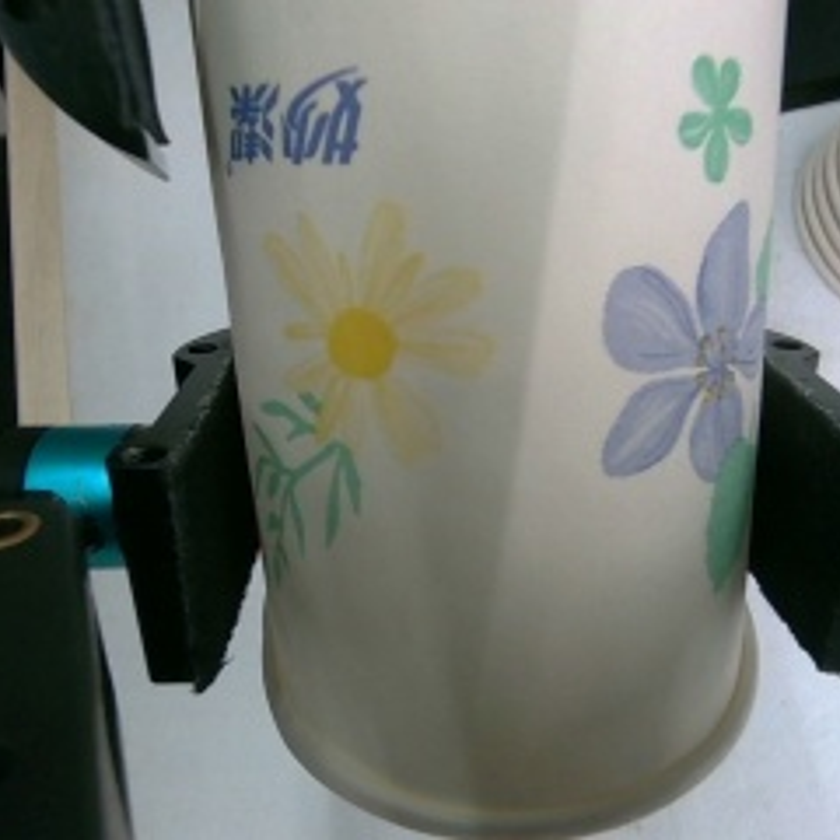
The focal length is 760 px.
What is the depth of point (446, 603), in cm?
7.6
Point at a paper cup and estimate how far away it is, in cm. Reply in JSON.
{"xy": [491, 404], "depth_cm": 7.0}
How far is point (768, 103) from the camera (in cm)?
7.3
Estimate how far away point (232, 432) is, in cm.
9.2
